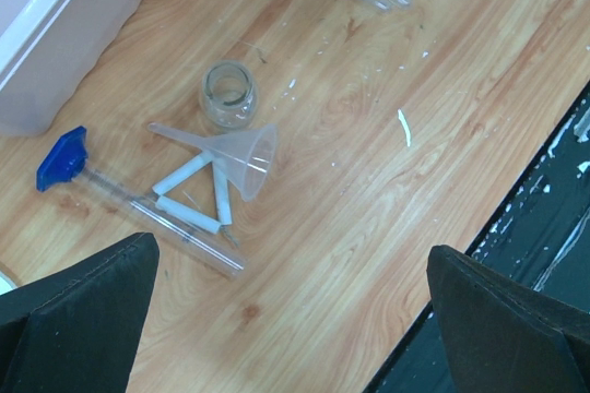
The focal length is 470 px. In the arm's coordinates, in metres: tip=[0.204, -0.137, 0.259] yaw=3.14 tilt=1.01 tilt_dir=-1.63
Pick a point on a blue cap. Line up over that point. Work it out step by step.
Blue cap: at (63, 163)
Where the gripper would land: (266, 250)
Error right in the picture ~ -0.152 m
Error up in the picture ~ 0.061 m
Picture right, in the arm's axes = (cos(yaw), sin(yaw)) = (cos(3.14), sin(3.14)) = (-1.000, 0.002)
Picture up, in the arm's axes = (-sin(yaw), cos(yaw)) = (-0.002, -1.000)
Move = error right * picture right + error up * picture up = -0.152 * (-1.000, 0.002) + 0.061 * (-0.002, -1.000) = (0.152, -0.061) m
Target = tip + move = (0.204, -0.137) + (0.152, -0.061) = (0.356, -0.198) m
Length of the move = sqrt(0.152**2 + (-0.061)**2) = 0.164 m
Lined up to begin with (within 0.02 m)? 0.164 >= 0.02, so no
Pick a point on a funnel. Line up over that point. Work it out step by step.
Funnel: at (244, 149)
Where the gripper would land: (266, 250)
Error right in the picture ~ -0.020 m
Error up in the picture ~ 0.078 m
Picture right, in the arm's axes = (cos(yaw), sin(yaw)) = (cos(3.14), sin(3.14)) = (-1.000, 0.002)
Picture up, in the arm's axes = (-sin(yaw), cos(yaw)) = (-0.002, -1.000)
Move = error right * picture right + error up * picture up = -0.020 * (-1.000, 0.002) + 0.078 * (-0.002, -1.000) = (0.020, -0.078) m
Target = tip + move = (0.204, -0.137) + (0.020, -0.078) = (0.224, -0.215) m
Length of the move = sqrt(0.020**2 + (-0.078)**2) = 0.081 m
Lined up to begin with (within 0.02 m)? 0.081 >= 0.02, so no
